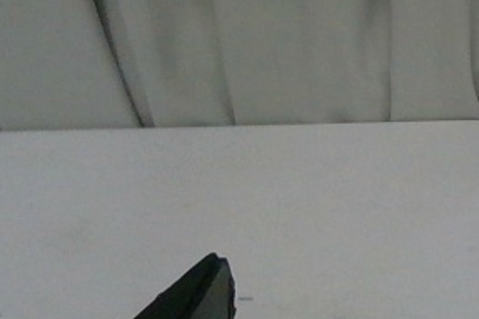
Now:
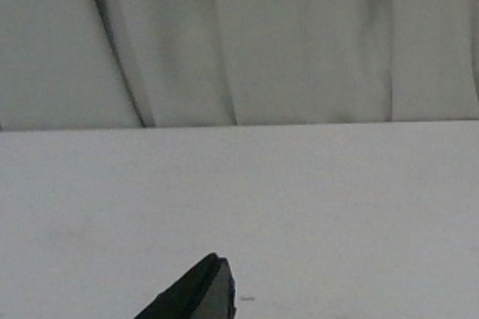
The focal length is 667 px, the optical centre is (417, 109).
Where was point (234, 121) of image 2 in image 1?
[233, 120]
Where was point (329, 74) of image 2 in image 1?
[328, 74]
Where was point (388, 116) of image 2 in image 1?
[386, 115]
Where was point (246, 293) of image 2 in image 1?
[244, 293]
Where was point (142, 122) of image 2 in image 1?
[141, 122]
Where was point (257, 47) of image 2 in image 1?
[256, 47]
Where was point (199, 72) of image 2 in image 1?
[198, 72]
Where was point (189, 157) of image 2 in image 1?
[188, 158]
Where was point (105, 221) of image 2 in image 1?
[104, 221]
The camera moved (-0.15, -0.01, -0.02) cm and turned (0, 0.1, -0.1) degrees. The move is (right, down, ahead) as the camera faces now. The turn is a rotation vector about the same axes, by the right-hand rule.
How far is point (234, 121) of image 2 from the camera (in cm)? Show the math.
Match in image 1: (233, 120)
Lens distortion: small
Without the rotation = (233, 120) rotated by (0, -0.1, 0.1) degrees = (232, 120)
Shift in x = 232 - 234 = -2 px, too small to triangulate
Estimated depth ≈ 60.6 cm
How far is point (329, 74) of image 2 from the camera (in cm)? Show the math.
Match in image 1: (328, 74)
Lens distortion: small
Without the rotation = (328, 74) rotated by (0, -0.1, 0.1) degrees = (327, 74)
Shift in x = 327 - 329 = -2 px, too small to triangulate
Estimated depth ≈ 57.3 cm
